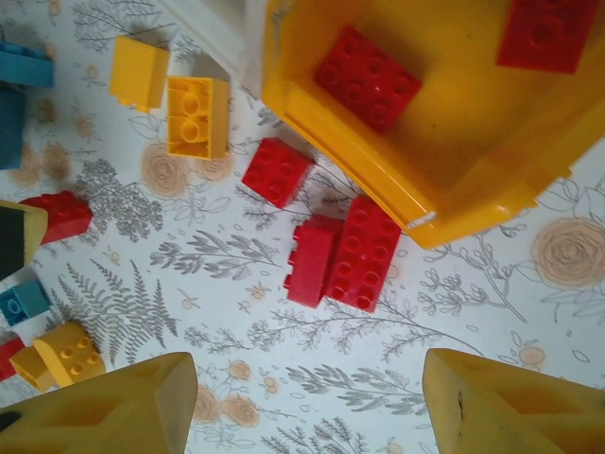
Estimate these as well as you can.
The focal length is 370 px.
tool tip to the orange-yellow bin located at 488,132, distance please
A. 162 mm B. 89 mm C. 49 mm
A
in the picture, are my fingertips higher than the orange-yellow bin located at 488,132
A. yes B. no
B
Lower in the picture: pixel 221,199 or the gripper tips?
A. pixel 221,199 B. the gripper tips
B
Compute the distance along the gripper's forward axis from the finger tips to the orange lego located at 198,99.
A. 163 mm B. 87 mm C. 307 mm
A
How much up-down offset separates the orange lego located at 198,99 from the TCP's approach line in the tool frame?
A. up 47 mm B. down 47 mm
A
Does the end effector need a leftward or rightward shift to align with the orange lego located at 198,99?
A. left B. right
A
